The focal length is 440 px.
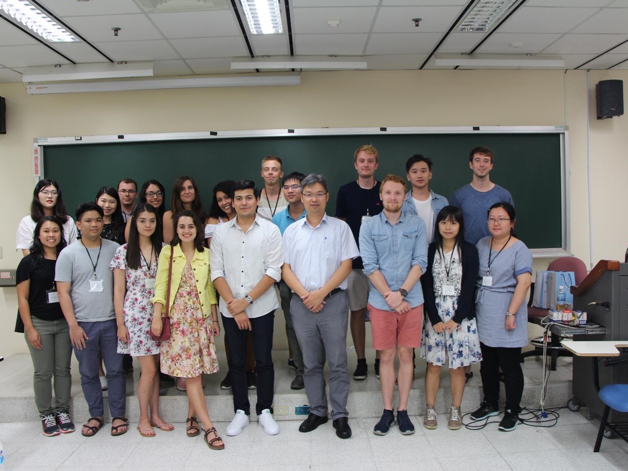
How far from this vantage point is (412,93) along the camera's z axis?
4.38m

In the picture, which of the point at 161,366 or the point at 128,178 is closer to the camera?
the point at 161,366

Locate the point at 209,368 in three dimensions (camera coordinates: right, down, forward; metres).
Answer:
(-0.69, 0.88, 2.96)

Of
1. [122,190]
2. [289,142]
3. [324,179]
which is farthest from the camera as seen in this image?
[289,142]

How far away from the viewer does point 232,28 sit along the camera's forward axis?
11.2 ft

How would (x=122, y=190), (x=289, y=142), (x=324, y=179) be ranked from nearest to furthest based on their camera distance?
(x=324, y=179) → (x=122, y=190) → (x=289, y=142)

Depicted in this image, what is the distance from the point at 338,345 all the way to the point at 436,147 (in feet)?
7.82

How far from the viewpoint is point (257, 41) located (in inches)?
145

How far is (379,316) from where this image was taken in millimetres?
2910

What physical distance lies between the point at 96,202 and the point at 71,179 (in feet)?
3.36

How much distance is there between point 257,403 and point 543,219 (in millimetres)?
3273

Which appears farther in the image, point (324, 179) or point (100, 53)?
point (100, 53)

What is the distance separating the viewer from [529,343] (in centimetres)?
423

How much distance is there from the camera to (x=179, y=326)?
9.53 ft

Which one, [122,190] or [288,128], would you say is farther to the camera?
[288,128]

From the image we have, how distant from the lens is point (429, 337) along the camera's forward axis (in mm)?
2995

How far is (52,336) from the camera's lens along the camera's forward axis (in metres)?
3.10

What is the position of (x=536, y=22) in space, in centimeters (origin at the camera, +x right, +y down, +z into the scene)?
(173, -165, 339)

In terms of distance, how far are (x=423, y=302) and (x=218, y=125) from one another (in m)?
2.69

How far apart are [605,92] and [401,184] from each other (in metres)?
2.88

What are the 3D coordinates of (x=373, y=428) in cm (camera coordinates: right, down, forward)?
(41, 133, 305)

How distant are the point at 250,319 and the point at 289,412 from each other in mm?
787

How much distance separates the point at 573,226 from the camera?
4439 mm
